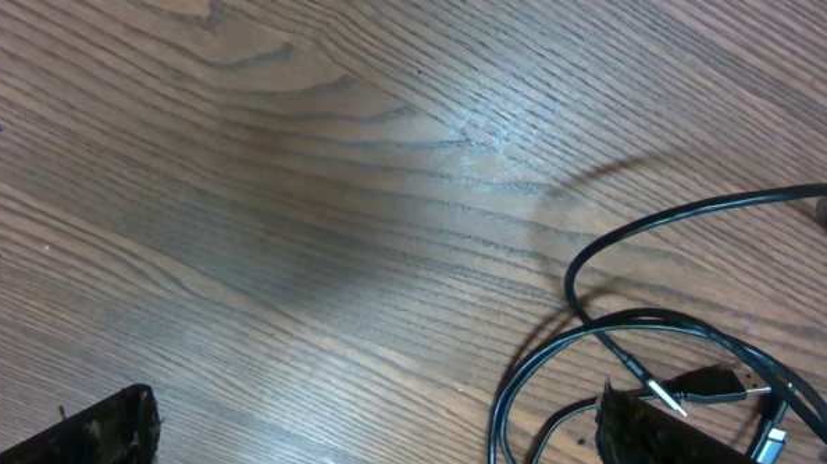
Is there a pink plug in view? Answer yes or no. No
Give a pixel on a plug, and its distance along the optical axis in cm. <716, 382>, 25.8 cm
